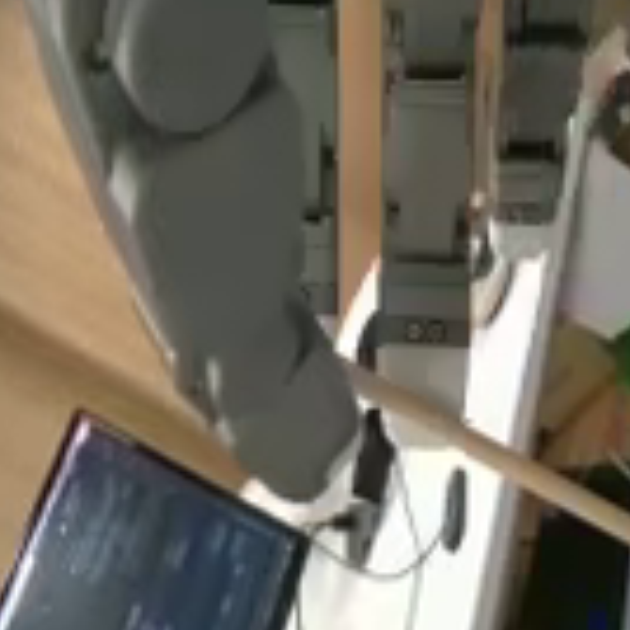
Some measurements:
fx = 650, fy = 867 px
**Please tell me whether the point at (561, 232) or the point at (392, 472) is farther from the camera.**
The point at (392, 472).

**Find the wooden chopstick and give the pixel.**
(510, 463)

**I need the actual distance from the monitor @ (110, 627) to the point at (77, 369), not the on-screen one.**
191.0 cm.

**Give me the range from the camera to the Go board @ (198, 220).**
I can't see the Go board here.

